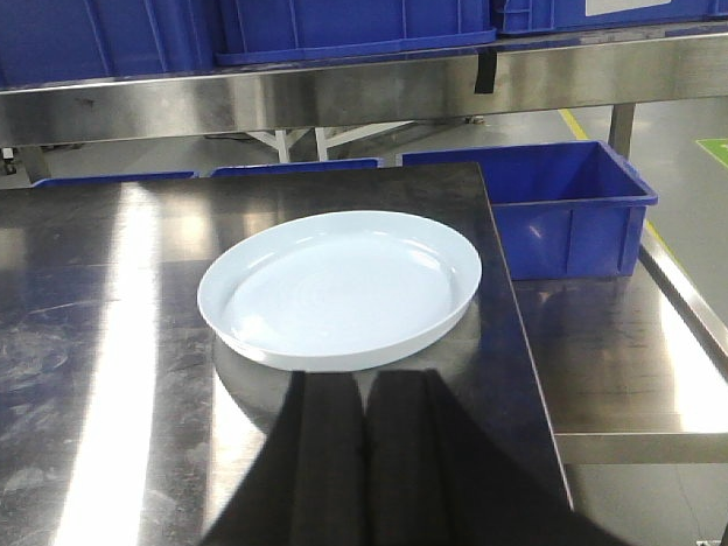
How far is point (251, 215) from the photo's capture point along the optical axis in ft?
1.746

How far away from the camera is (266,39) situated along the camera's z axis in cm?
64.1

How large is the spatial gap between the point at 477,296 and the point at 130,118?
1.418ft

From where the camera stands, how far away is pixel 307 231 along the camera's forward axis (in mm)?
455

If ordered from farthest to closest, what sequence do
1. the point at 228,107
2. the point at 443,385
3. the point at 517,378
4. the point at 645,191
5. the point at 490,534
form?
the point at 645,191, the point at 228,107, the point at 517,378, the point at 443,385, the point at 490,534

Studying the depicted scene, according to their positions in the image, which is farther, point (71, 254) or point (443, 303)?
point (71, 254)

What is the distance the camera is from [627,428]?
79.9 centimetres

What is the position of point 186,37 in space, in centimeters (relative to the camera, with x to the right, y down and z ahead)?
(-19.6, -26.0, 63.2)

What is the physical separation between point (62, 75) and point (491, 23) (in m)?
0.489

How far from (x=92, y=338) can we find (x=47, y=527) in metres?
0.149

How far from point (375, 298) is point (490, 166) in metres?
0.953

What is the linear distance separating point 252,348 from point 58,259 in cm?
25.6

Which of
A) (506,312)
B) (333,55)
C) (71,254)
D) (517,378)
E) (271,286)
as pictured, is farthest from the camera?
(333,55)

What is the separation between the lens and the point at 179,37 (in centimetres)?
61.9

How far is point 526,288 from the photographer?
46.27 inches

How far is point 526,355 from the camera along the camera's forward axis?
32.4 cm

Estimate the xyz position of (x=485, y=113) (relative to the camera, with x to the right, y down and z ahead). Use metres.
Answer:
(0.124, -0.162, 0.581)

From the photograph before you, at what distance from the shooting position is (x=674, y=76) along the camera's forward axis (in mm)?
543

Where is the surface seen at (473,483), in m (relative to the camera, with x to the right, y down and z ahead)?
(0.015, 0.028, 0.079)

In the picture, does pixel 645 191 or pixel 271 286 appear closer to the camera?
pixel 271 286

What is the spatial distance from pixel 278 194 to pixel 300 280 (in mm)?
184

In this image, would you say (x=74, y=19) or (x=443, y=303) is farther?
(x=74, y=19)

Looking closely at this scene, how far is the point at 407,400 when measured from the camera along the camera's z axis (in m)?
0.100
